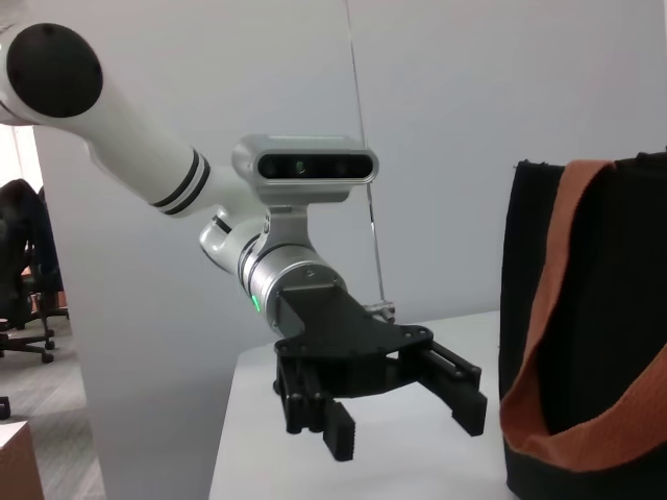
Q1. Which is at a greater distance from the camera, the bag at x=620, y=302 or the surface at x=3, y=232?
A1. surface at x=3, y=232

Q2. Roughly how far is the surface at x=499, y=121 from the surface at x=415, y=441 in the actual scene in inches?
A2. 19.0

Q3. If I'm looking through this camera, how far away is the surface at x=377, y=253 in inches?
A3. 32.8

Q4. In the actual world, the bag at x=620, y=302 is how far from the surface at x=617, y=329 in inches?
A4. 0.4

